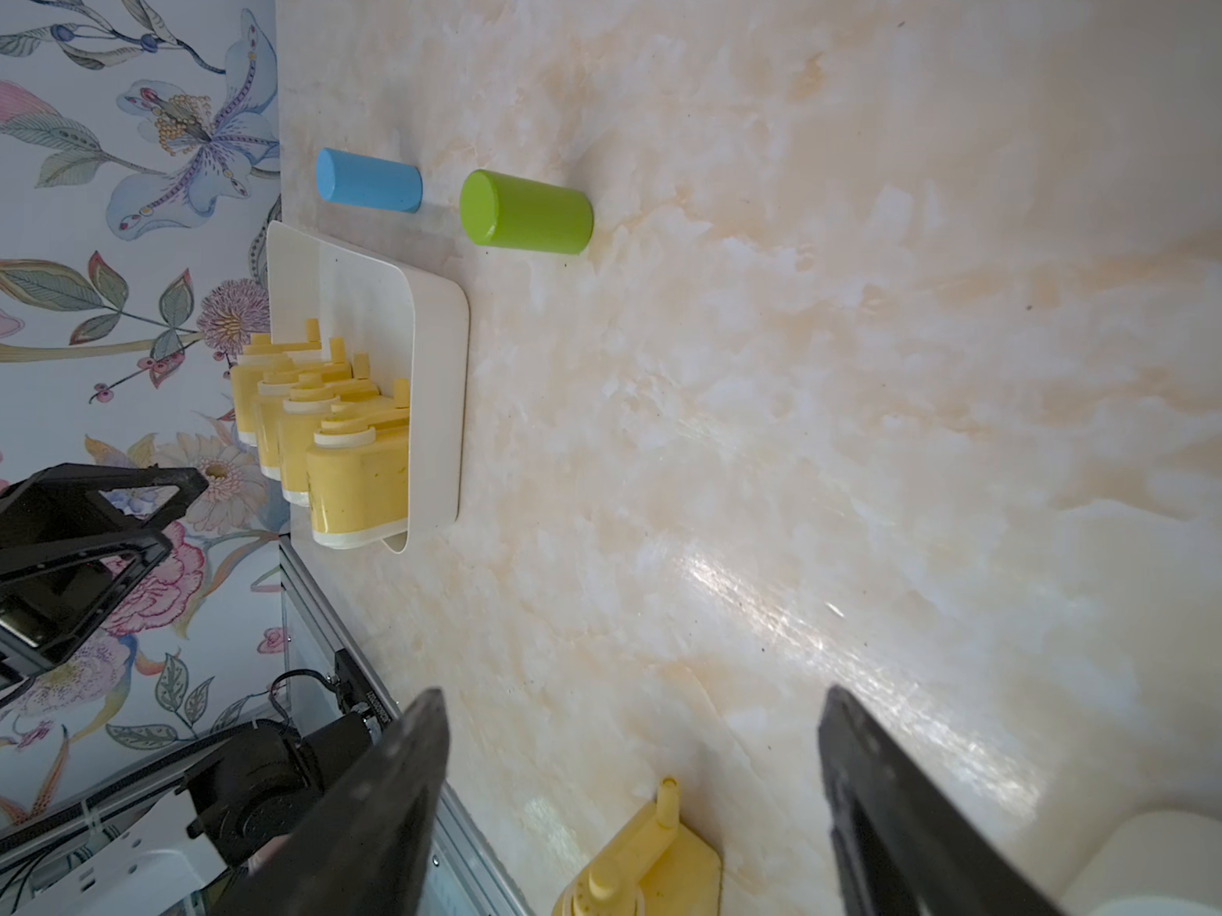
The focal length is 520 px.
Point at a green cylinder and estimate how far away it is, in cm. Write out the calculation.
Pixel: (517, 214)
Edge pixels: (459, 203), (592, 229)
Span in pixels = √((592 − 459)² + (229 − 203)²) = 136 px
Actual span ≈ 6.2 cm
Depth = focal length × actual span / span in pixels = 520 × 6.2 / 136 = 23.7 cm
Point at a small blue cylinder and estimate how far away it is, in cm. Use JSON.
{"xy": [360, 181], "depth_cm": 33.0}
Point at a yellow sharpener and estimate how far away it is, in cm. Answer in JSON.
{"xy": [657, 871], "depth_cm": 24.1}
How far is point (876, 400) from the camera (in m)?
0.183
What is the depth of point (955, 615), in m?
0.175
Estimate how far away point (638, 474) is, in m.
0.262
